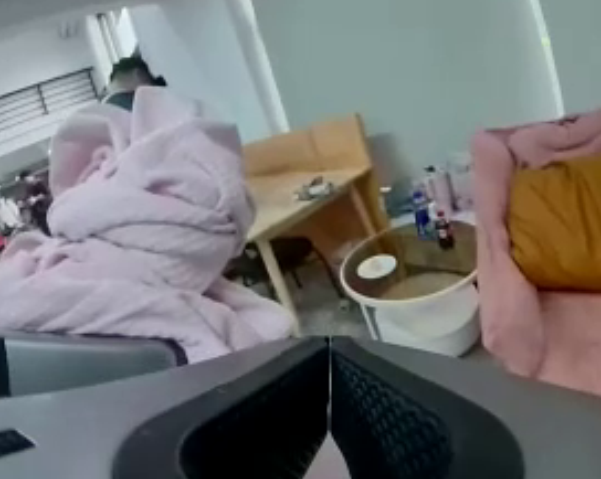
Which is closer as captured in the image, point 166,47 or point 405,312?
point 405,312

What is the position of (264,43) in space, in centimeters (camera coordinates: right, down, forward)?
(-27.8, -132.3, 202.1)

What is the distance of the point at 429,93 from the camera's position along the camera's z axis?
4.535 feet

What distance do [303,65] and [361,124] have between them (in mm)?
621

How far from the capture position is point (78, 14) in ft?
7.10

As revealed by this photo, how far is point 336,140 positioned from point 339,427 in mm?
1756

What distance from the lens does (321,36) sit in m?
1.66

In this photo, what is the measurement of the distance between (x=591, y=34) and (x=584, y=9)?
0.09 m

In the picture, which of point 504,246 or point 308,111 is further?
point 308,111

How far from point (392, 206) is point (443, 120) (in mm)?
534

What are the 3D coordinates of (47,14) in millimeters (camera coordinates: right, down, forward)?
(-2113, -1671, 1987)

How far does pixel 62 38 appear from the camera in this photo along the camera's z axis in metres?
4.02

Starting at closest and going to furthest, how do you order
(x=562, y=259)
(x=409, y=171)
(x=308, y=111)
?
(x=562, y=259) → (x=409, y=171) → (x=308, y=111)

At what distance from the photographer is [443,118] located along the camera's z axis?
1.40 m

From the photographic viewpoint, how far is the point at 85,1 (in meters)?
2.12

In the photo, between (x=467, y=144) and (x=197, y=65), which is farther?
(x=197, y=65)

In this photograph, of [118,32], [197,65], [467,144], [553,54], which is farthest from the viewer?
[118,32]

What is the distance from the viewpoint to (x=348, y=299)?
2059 mm

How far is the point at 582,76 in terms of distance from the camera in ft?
2.87

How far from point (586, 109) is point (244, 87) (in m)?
2.06

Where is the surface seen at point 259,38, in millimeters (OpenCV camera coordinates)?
(-313, -1367, 2034)

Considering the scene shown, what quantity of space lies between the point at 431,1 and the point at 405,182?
94.7 centimetres

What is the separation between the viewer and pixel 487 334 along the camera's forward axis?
648 mm
